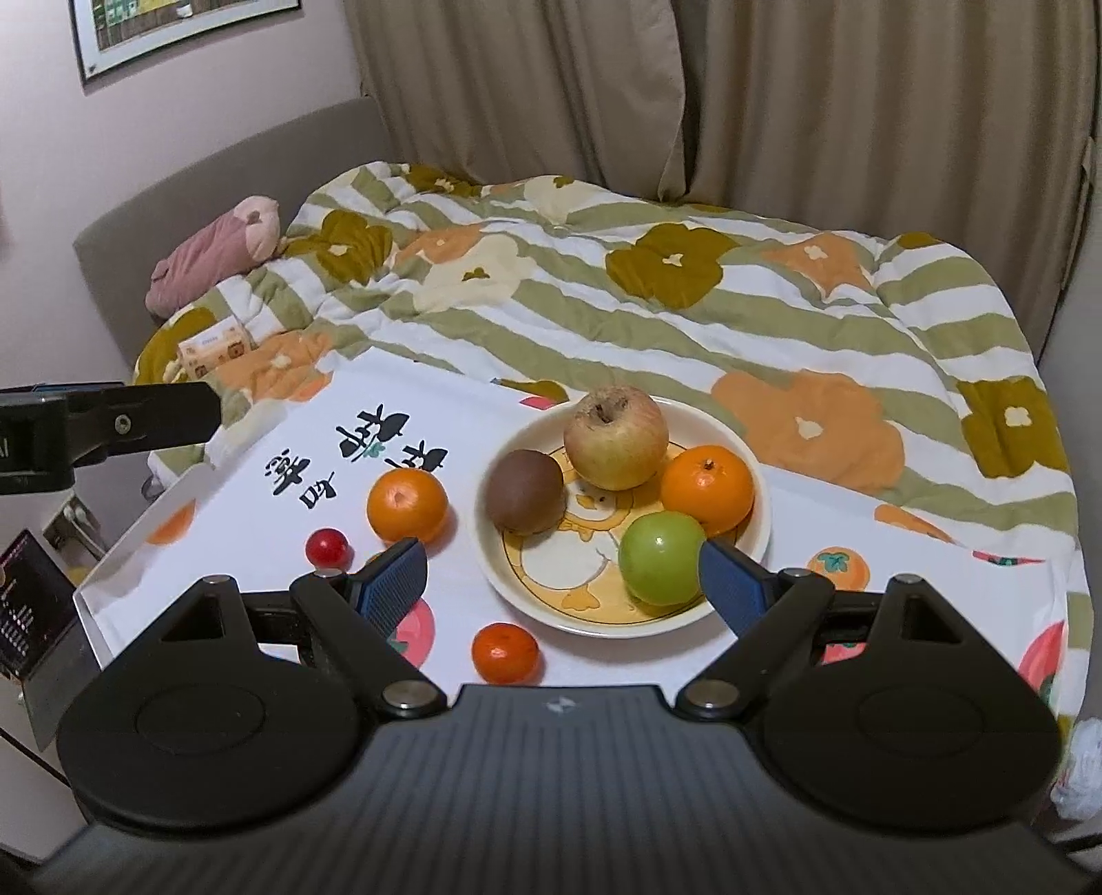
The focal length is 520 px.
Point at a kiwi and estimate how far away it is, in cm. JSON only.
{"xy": [525, 492], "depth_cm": 33.6}
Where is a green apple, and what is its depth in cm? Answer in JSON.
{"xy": [660, 548], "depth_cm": 27.7}
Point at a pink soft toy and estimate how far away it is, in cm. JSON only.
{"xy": [242, 237], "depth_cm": 98.3}
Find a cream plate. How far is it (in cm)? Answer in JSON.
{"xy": [560, 576], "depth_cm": 32.2}
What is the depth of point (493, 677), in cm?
26.0
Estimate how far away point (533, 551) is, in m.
0.339
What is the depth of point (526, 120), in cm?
130.4
